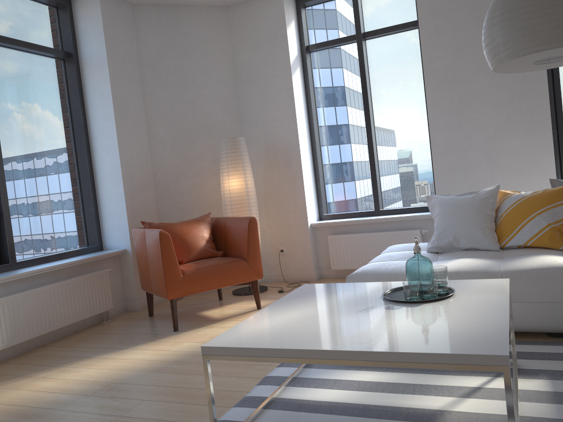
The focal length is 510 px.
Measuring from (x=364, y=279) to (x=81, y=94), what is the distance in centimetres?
330

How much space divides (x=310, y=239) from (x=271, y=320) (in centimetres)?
310

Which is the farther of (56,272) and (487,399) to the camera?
(56,272)

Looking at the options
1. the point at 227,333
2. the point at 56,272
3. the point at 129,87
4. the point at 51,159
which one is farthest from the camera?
the point at 129,87

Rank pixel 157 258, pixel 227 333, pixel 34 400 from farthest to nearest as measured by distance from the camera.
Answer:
1. pixel 157 258
2. pixel 34 400
3. pixel 227 333

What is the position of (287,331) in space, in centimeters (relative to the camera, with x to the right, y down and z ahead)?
(3, 48, 204)

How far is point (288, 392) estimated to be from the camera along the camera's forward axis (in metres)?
2.52

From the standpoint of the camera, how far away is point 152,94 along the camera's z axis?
17.0 ft

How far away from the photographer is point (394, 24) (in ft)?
17.1

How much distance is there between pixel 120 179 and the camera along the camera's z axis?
4.80 meters

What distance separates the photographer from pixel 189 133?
533 centimetres

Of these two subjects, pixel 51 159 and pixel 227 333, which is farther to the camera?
pixel 51 159

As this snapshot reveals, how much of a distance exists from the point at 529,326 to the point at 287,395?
1425 millimetres

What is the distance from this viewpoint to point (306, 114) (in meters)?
5.52

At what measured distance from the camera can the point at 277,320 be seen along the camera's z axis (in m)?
2.22

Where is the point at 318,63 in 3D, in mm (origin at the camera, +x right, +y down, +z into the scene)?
(404, -1610, 5587)

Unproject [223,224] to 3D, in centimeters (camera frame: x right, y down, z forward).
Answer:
(-52, 13, 464)

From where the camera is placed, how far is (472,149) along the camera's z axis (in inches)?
181

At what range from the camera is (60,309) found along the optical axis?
4.08 meters

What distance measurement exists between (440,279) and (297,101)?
3360 millimetres

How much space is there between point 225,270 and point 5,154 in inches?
80.8

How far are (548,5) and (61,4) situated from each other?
428 cm

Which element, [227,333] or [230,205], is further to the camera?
[230,205]
